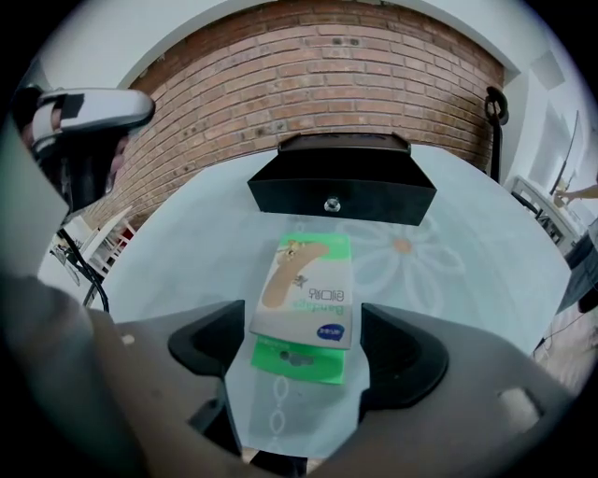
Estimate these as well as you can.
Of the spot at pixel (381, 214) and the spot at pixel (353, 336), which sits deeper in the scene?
The spot at pixel (381, 214)
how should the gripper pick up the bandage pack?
close the jaws gently on its left and right sides so the light packaging doesn't get crushed.
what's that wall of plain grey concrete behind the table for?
the wall behind the table is actually reddish-brown brick, not plain grey concrete.
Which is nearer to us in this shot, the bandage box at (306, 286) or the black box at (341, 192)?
The bandage box
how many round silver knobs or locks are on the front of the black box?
there's just one, in the middle of the front.
